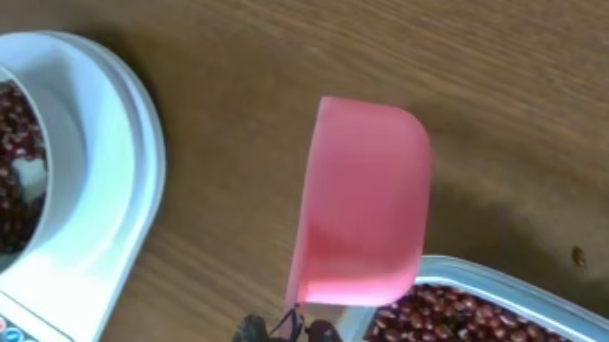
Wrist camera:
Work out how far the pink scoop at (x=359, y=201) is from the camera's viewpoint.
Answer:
approximately 4.7 in
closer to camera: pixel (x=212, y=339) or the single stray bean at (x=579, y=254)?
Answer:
the single stray bean at (x=579, y=254)
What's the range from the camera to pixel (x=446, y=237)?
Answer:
approximately 12.3 in
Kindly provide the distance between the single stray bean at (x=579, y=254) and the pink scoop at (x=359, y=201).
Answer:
approximately 8.8 in
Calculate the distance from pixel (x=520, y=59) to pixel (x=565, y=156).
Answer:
approximately 2.2 in
